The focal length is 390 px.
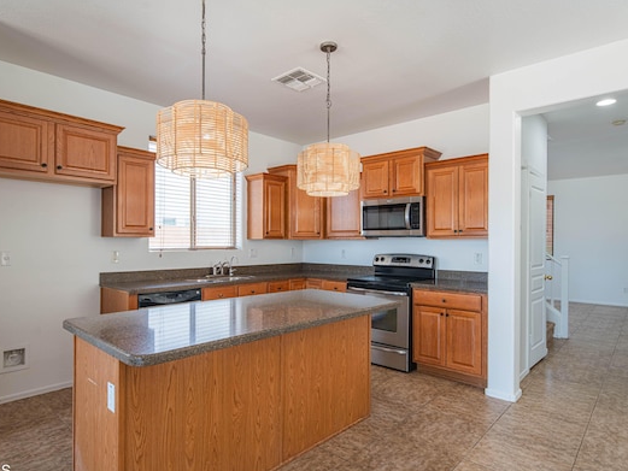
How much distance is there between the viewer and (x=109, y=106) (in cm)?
383

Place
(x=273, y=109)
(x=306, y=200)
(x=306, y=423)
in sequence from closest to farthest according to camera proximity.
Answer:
(x=306, y=423), (x=273, y=109), (x=306, y=200)

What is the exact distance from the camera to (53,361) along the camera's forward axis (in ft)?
11.3

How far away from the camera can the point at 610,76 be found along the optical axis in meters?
2.86

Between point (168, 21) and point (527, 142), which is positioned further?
point (527, 142)

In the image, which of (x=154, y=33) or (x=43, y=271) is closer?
(x=154, y=33)

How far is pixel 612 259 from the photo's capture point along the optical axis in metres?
8.12

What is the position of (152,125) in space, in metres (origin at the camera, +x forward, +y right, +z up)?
(4.14, -1.72, 1.16)

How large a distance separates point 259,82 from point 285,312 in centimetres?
223

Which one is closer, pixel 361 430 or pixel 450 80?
pixel 361 430

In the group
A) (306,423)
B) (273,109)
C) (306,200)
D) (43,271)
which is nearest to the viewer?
(306,423)

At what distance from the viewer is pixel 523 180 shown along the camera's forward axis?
3.80 metres

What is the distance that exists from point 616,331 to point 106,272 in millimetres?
6921

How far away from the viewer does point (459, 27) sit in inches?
104

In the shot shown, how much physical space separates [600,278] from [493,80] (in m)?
6.98

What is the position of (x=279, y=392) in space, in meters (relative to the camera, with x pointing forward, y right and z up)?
(2.30, -0.21, -0.92)

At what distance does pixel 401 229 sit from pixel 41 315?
3565 mm

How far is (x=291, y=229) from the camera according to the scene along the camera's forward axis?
5.18 m

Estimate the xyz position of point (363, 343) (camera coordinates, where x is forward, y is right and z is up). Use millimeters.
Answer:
(2889, 364, -799)

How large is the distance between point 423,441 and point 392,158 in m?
2.88

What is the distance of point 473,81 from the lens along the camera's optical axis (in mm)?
3528

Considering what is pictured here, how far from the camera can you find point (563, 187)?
8.71m

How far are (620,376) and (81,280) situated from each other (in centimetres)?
532
